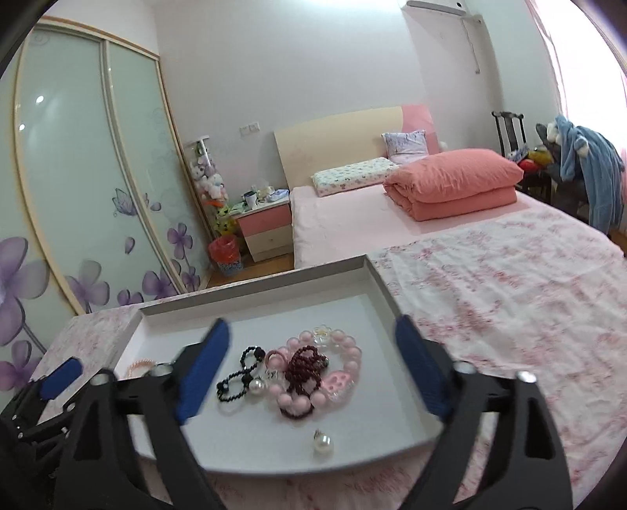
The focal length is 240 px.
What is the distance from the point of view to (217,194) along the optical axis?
75.74 inches

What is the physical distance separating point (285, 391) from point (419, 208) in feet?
3.457

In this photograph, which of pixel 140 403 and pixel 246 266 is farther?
pixel 246 266

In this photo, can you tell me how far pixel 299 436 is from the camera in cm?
13.6

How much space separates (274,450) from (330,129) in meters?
2.143

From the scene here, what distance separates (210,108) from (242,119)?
1.117 ft

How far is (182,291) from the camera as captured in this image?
1.546 meters

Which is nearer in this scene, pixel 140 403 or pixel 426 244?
pixel 140 403

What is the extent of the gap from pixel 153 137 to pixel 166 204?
0.585 m

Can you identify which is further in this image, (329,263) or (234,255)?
(234,255)

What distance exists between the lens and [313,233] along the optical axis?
3.970ft

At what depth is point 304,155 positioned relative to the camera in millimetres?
1960

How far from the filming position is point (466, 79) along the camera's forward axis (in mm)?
1692

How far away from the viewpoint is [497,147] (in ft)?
6.672

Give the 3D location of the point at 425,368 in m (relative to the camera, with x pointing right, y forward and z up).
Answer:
(0.042, 0.077, -0.043)

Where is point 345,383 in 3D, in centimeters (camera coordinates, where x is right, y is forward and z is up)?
(2.3, 15.8, -9.4)

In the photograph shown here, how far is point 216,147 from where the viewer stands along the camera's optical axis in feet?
6.309
